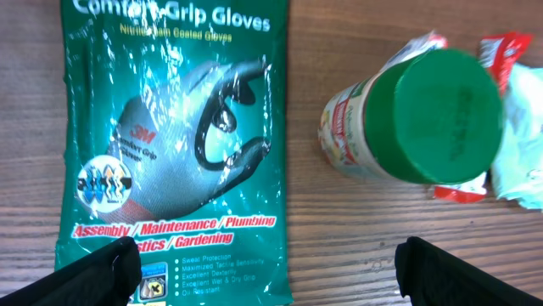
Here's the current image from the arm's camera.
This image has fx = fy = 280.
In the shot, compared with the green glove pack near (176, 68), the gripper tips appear lower.
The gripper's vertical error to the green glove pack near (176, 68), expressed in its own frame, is 4.6 cm up.
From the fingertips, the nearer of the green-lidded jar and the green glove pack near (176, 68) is the green-lidded jar.
